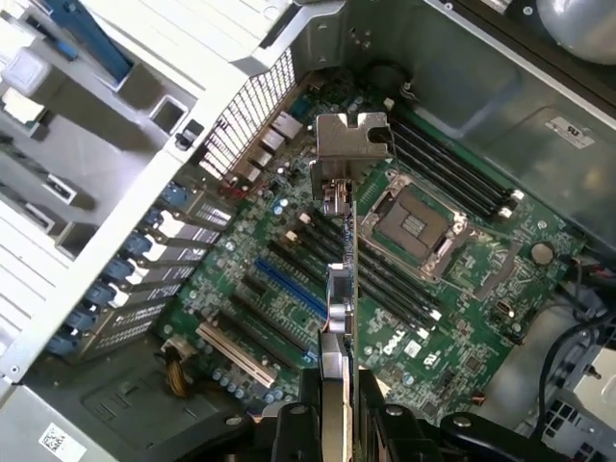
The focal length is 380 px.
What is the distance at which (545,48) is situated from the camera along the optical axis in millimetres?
216

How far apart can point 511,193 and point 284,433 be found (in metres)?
0.334

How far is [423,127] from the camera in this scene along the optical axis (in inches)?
14.55

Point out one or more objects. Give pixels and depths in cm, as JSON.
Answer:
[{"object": "square CPU socket", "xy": [414, 226], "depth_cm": 36.1}]

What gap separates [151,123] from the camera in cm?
40.0

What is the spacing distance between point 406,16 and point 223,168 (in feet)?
0.595

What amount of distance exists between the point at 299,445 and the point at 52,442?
210mm

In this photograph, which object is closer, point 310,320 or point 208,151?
point 208,151

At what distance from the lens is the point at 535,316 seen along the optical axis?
32.1 centimetres

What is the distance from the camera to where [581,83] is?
0.214m

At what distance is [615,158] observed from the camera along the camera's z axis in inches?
9.67

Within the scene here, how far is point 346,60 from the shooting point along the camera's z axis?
0.322 m

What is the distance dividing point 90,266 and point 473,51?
0.884 feet

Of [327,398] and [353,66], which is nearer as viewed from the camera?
[327,398]

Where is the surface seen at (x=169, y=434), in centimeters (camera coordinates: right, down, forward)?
(-9.6, 14.0, 26.3)

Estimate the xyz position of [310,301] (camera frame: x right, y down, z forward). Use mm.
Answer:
(3, 62, 356)

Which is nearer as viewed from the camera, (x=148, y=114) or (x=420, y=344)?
(x=420, y=344)

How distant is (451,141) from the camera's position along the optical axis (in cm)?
36.5
